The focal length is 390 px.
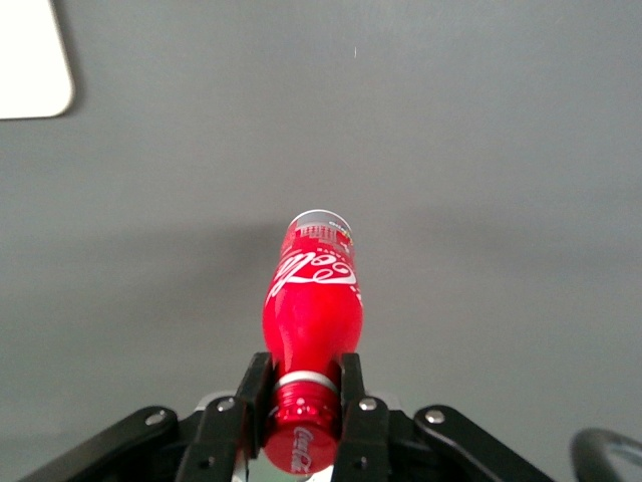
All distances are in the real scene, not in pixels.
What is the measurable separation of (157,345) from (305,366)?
0.428 metres

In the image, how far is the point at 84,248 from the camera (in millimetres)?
452

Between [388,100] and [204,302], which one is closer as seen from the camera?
[388,100]

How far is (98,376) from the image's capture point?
511 millimetres

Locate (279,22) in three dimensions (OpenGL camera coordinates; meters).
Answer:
(-0.046, 0.217, -0.380)

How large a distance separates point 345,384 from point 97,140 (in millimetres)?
414

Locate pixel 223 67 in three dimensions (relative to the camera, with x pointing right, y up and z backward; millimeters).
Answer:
(-104, 177, -392)

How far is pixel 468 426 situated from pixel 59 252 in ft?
1.650

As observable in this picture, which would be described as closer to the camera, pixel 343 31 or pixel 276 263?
pixel 343 31

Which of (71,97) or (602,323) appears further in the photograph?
(602,323)

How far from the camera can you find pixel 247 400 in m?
0.117

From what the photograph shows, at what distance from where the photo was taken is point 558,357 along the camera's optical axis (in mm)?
517

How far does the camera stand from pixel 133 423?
10.1 cm

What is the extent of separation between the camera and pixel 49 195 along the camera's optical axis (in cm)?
43.2

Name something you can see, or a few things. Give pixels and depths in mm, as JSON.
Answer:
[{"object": "bottle", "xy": [313, 291], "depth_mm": 160}, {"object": "tray", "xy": [30, 60], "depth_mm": 384}]

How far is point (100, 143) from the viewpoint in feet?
1.358

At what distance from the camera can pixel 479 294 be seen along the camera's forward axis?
0.483m

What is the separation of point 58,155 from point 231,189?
7.47 inches
